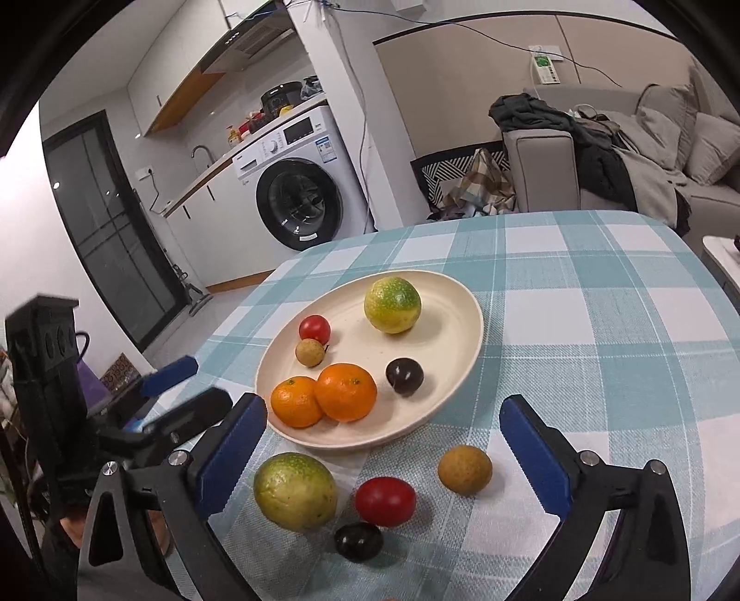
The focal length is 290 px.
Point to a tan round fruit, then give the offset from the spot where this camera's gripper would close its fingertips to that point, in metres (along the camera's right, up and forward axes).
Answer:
[465,469], offset (0.038, -0.035, -0.011)

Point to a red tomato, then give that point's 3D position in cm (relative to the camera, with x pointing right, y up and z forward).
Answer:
(314, 328), at (-6.5, -0.8, 26.1)

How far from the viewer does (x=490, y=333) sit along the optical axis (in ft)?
0.713

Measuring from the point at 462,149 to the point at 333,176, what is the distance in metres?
0.764

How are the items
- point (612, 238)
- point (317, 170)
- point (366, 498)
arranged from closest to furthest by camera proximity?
point (366, 498)
point (612, 238)
point (317, 170)

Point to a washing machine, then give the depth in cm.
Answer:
(295, 202), 142.4 cm

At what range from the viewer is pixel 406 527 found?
0.123m

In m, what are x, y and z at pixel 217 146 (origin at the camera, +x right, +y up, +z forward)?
(-1.408, 1.473, 1.763)

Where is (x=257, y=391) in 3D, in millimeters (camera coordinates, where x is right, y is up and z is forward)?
(-104, -59, 212)

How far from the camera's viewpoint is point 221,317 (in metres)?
1.769

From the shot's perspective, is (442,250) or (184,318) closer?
(442,250)

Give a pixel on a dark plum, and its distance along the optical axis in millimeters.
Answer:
(404,377), 183 millimeters

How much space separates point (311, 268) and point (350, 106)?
0.893 m

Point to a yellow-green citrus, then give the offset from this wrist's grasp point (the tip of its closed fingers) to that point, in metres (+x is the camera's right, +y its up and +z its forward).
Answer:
[393,304], offset (0.007, 0.048, 0.091)

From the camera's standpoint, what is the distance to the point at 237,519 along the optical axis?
14.7 centimetres

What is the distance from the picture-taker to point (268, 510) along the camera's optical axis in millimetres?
112

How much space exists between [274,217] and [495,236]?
1276 mm

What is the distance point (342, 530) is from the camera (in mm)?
112

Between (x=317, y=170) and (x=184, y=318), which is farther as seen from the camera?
(x=184, y=318)

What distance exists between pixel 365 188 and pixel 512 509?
125.3cm

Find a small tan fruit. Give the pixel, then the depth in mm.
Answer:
(309, 351), 241 mm

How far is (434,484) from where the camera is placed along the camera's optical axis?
5.50 inches

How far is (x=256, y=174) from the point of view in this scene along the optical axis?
119.2 centimetres
